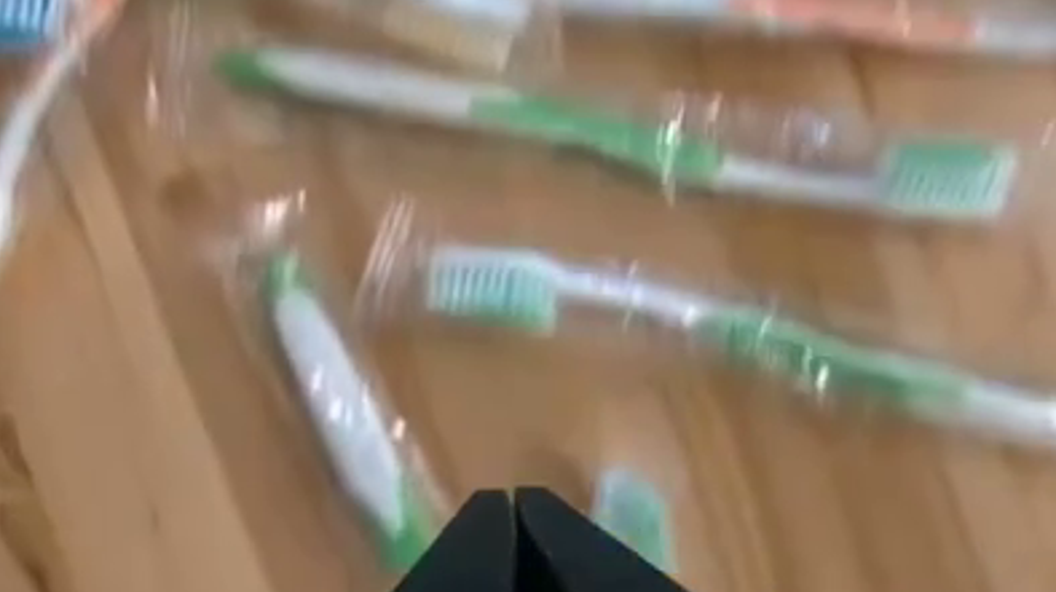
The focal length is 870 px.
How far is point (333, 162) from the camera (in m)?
0.208
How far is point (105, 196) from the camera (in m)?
0.208
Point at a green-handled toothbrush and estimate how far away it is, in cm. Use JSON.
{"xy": [939, 180], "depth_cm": 20.5}
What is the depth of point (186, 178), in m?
0.208
